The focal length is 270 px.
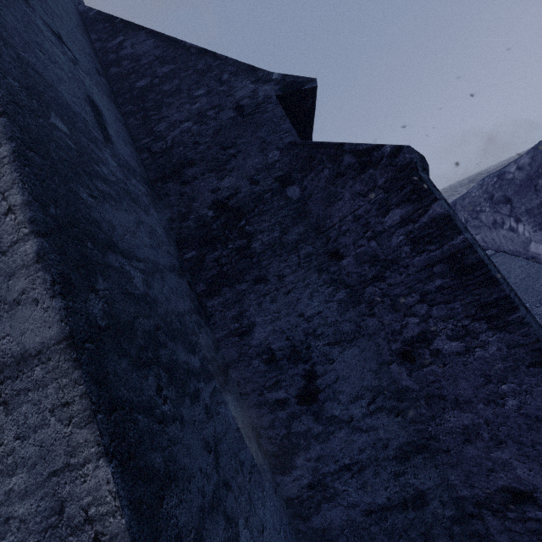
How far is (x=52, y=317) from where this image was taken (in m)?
1.44

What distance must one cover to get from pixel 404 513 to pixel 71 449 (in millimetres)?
3670

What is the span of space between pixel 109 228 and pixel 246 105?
3307 mm

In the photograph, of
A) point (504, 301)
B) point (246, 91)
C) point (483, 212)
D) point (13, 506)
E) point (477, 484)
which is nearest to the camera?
point (13, 506)

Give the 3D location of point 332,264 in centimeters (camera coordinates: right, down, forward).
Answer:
(86, -9, 379)

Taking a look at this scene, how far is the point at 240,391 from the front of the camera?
3592 mm

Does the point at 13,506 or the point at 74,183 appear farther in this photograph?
the point at 74,183

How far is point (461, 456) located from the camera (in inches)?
120

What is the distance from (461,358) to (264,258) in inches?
104

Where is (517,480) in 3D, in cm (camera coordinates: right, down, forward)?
(249, 212, 274)

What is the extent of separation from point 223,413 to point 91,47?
21.0 feet

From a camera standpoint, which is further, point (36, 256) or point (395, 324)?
point (395, 324)

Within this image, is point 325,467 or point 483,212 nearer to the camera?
point 325,467

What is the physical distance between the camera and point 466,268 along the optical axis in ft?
9.30

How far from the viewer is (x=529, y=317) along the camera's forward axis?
273 cm

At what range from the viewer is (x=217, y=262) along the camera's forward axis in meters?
3.97

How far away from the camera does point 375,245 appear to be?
341cm

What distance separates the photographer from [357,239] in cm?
355

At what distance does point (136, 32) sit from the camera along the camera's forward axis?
16.6 feet

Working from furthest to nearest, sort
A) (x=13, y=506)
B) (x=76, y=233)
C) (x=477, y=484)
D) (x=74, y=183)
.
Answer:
(x=477, y=484) → (x=74, y=183) → (x=76, y=233) → (x=13, y=506)

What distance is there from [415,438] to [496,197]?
4.78m

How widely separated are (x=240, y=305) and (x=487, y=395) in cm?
298

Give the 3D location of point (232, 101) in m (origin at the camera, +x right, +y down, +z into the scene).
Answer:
(-0.64, -2.82, 4.50)
